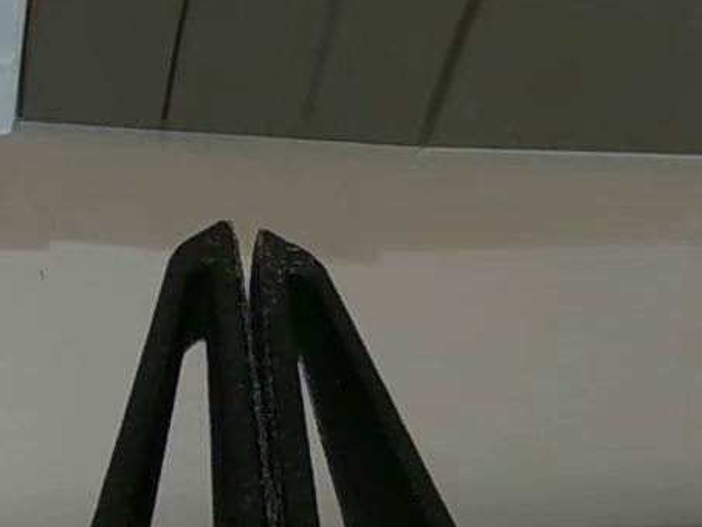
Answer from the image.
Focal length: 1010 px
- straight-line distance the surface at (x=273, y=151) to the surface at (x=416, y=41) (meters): 0.044
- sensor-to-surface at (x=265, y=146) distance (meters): 0.229
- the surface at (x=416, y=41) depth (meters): 0.204
